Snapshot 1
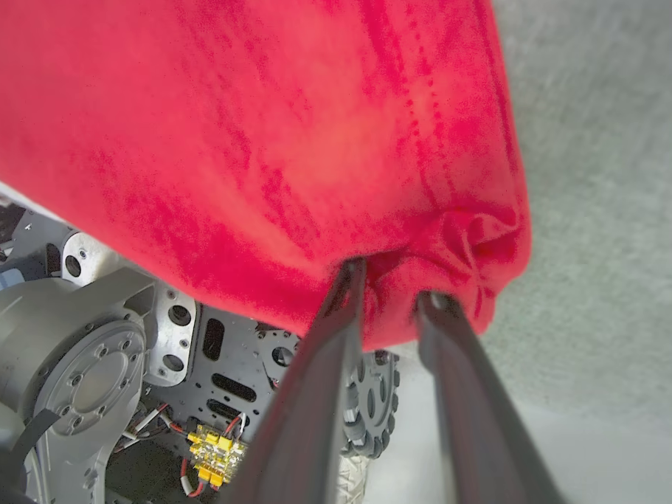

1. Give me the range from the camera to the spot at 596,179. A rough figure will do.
Roughly 3 inches.
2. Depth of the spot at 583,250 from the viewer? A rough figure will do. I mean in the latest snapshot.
Roughly 3 inches.
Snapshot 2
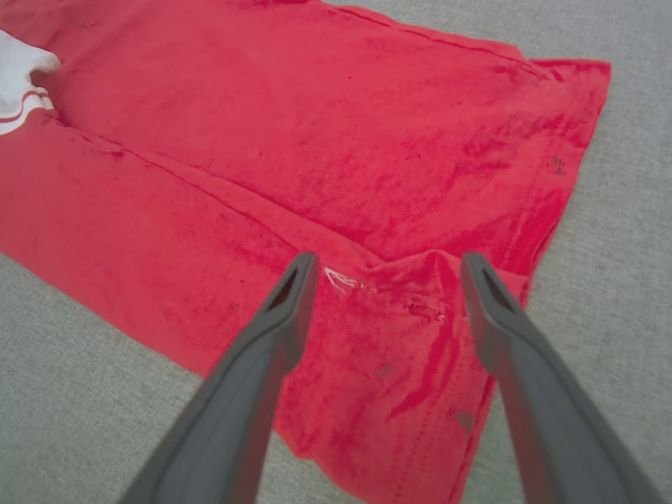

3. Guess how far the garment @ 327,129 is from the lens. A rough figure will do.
Roughly 8 inches.
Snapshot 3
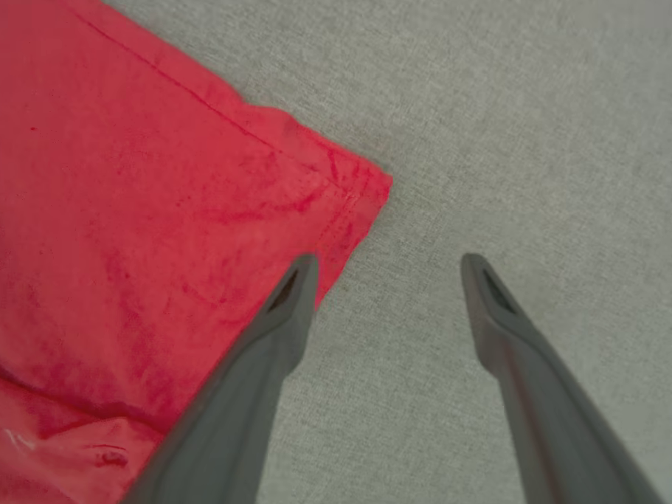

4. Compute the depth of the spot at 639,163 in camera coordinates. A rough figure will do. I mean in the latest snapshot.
Roughly 7 inches.
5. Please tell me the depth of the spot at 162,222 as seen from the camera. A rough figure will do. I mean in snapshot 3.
Roughly 7 inches.
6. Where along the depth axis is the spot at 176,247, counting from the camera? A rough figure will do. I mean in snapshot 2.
Roughly 7 inches.
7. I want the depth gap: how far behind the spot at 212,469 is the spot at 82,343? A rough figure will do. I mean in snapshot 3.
Roughly 4 inches.
